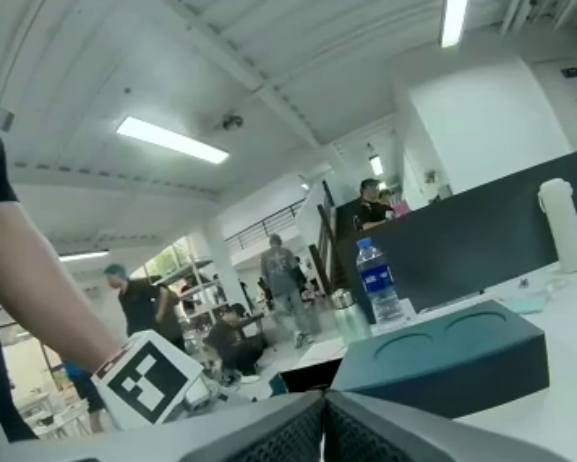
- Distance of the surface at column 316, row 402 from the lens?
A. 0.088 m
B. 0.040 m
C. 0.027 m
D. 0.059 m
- A.
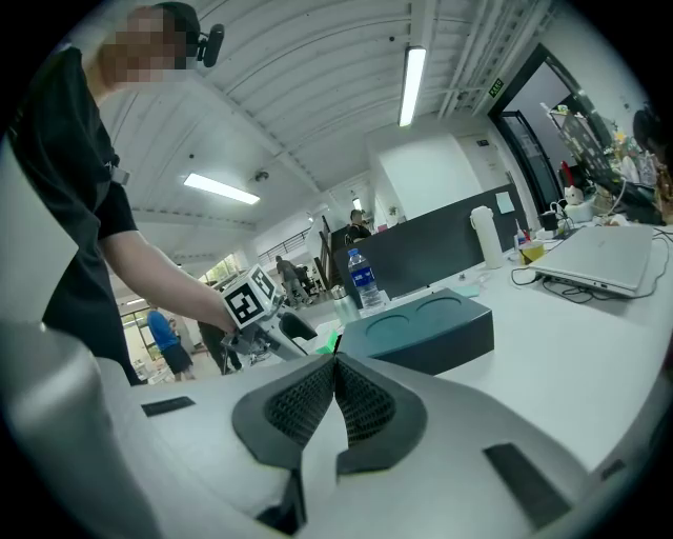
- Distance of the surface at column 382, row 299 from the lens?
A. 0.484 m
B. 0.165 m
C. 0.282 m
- A.
